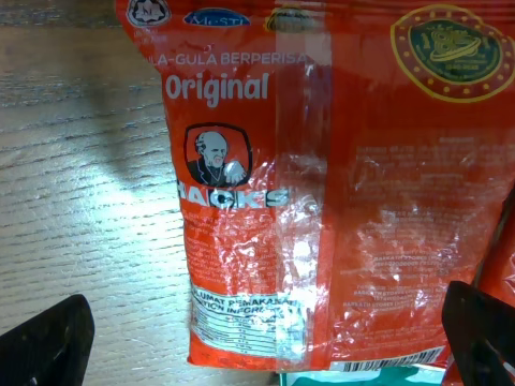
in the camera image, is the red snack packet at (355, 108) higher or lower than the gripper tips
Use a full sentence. In the camera image, the red snack packet at (355, 108) appears higher than the gripper tips.
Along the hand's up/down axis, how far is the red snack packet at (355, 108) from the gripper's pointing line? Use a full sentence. The gripper's vertical error to the red snack packet at (355, 108), expressed in its own frame, is 5.5 centimetres up.
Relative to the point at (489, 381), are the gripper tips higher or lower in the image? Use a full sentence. The gripper tips are higher in the image.
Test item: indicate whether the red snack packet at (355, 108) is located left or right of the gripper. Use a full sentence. The red snack packet at (355, 108) lies to the gripper's right.
